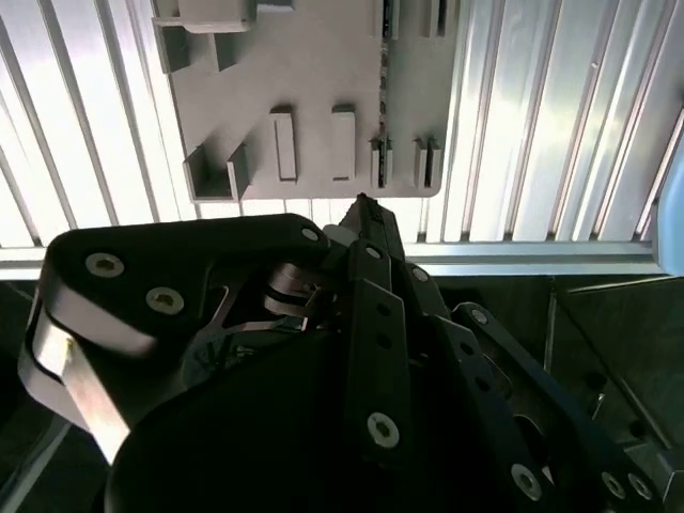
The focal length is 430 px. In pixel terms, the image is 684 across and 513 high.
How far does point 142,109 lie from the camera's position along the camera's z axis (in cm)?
33.2

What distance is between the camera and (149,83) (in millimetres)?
322

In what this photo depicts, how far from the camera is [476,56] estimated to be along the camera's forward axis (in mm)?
310

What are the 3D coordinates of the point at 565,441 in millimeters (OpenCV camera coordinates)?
(49, 41, 91)

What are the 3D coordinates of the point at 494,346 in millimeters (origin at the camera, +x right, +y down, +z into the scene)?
(42, 26, 115)

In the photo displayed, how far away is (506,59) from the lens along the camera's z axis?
31.2 centimetres

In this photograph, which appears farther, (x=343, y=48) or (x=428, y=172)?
(x=428, y=172)

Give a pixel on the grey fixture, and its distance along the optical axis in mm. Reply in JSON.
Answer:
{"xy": [309, 63], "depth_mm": 308}

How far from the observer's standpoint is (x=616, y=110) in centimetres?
32.9

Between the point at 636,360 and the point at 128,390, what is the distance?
5.745 feet

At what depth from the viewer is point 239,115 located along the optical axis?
1.075ft

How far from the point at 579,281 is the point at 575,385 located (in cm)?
44.0

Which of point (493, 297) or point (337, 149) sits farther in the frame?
point (493, 297)

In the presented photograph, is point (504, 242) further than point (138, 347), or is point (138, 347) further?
point (504, 242)

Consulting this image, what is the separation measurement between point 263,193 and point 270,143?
0.148ft

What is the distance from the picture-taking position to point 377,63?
1.010ft

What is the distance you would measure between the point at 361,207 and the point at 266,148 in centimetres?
20.2

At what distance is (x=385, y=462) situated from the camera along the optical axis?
0.063 meters
